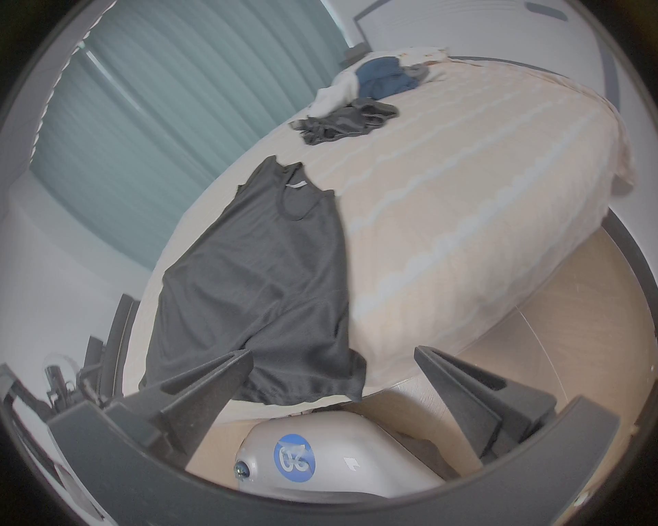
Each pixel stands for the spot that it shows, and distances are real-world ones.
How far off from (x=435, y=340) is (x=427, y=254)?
70 millimetres

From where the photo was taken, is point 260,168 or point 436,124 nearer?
point 436,124

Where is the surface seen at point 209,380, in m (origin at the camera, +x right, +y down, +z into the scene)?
(-0.046, 0.046, 0.053)

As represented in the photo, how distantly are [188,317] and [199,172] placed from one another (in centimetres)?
170.3

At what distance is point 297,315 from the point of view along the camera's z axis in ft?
0.47

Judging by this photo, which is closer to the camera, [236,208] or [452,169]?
[452,169]

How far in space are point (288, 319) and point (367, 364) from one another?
78 millimetres

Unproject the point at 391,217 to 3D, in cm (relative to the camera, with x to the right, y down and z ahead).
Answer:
(6.2, -4.5, 16.7)

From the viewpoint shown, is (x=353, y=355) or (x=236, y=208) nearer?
(x=353, y=355)

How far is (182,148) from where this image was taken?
1123mm

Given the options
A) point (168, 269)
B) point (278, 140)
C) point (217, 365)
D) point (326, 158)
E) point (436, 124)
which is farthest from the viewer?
point (278, 140)

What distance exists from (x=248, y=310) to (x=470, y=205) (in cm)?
25.1

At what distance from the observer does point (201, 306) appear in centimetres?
25.9

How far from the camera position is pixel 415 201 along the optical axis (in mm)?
162

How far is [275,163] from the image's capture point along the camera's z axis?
1.232 feet

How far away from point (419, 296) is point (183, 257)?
0.63m

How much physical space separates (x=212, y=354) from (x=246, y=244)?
177 mm

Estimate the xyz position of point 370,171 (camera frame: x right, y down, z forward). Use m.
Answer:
(0.058, -0.126, 0.225)

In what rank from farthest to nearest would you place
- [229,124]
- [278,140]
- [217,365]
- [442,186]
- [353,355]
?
[229,124], [278,140], [442,186], [353,355], [217,365]

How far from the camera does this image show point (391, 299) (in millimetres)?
135

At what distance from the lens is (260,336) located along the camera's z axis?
15.4cm

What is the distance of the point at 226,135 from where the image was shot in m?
1.20

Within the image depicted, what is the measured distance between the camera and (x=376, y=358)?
138 millimetres
